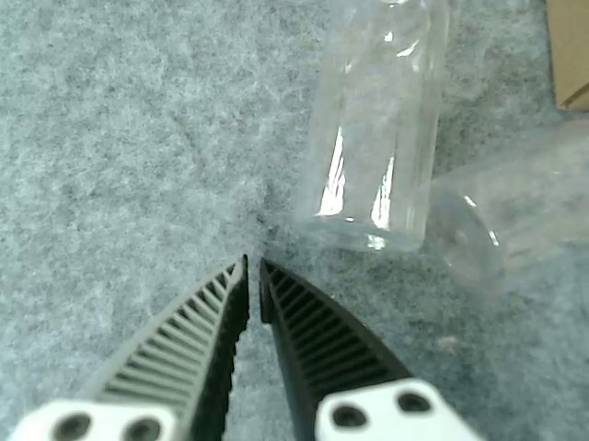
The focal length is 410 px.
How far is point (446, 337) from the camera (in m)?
0.136
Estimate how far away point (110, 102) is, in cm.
15.9
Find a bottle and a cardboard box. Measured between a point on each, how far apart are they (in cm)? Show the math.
Bottle: at (375, 84), depth ≈ 14.4 cm
Cardboard box: at (567, 14), depth ≈ 14.7 cm
Offset in the image plane ≈ 7.4 cm
Depth offset = 14.7 − 14.4 = 0.3 cm
Total distance = √(offset in the image plane² + depth offset²) = √(7.4² + 0.3²) = 7.4 cm
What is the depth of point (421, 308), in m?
0.138
